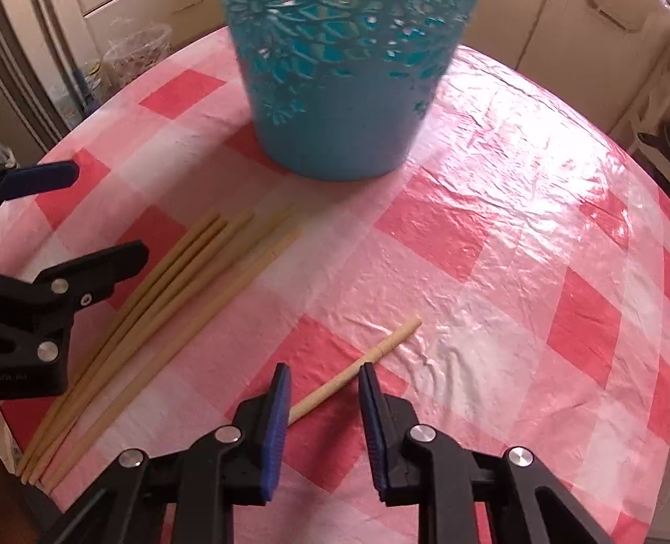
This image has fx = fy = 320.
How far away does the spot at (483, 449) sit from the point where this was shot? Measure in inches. Around 4.5 inches.
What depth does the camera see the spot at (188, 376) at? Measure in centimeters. 12.4 centimeters from the camera.
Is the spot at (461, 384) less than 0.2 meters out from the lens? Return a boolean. true
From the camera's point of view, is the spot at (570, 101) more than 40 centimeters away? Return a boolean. true
